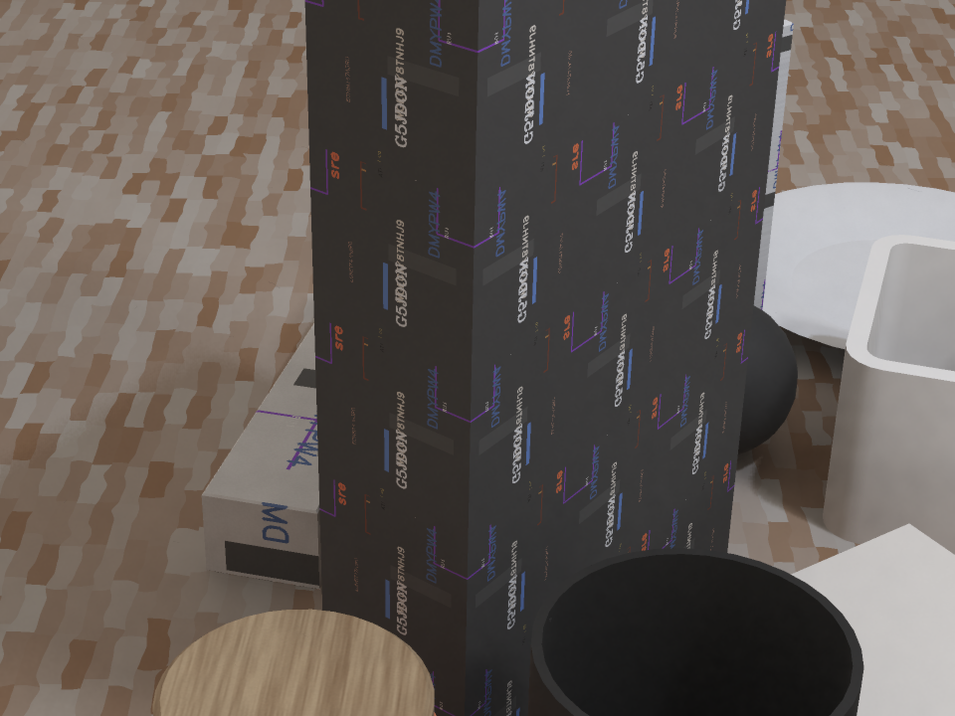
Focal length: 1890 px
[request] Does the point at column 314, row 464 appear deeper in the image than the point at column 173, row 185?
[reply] nope
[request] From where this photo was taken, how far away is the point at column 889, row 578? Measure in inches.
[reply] Roughly 26.3 inches from the viewpoint.
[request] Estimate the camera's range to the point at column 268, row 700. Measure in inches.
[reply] Close to 19.2 inches.
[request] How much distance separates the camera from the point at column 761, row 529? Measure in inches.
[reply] 29.5 inches, roughly.
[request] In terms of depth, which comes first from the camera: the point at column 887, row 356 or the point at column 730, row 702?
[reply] It's the point at column 730, row 702.
